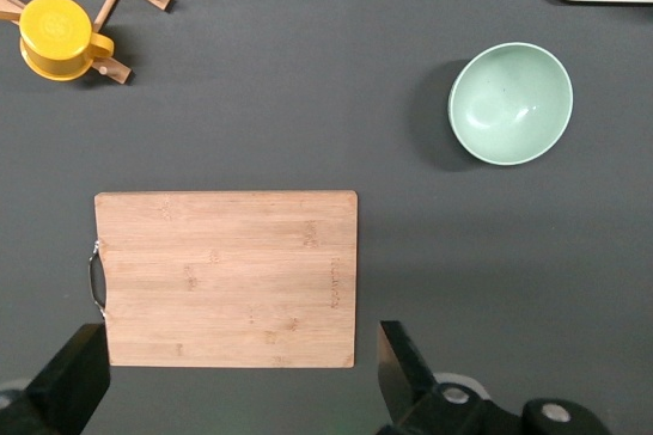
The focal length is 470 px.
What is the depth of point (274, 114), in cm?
57.6
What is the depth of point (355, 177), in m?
0.586
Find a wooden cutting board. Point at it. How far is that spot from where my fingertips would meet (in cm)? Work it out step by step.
Where the fingertips would meet: at (244, 352), depth ≈ 16.4 cm
Wooden cutting board: at (224, 279), depth ≈ 60.4 cm
Forward = object depth - fingertip depth = 60.4 - 16.4 = 44.0 cm
Right of the fingertips ≈ -5.4 cm
Down from the fingertips ≈ 7.1 cm
Total distance = sqrt(forward^2 + right^2 + down^2) = sqrt(44.0^2 + (-5.4)^2 + 7.1^2) = 44.9 cm
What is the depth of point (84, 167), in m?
0.596
